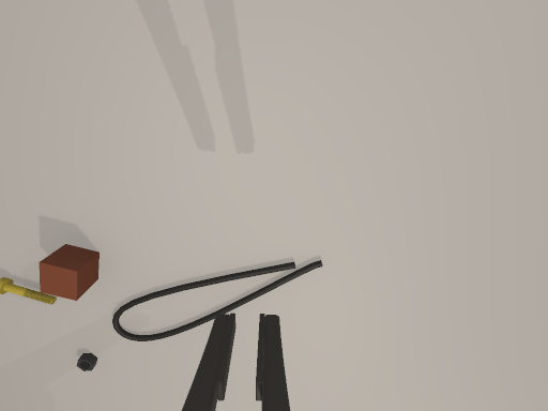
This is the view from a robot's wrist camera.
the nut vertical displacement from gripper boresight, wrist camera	Down 105 mm.
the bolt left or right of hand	Left.
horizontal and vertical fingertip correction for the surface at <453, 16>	Right 105 mm and up 140 mm.
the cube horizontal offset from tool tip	Left 119 mm.
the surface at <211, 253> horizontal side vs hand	Left.
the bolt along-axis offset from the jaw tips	71 mm.
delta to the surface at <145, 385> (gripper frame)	Left 102 mm, down 139 mm and forward 79 mm.
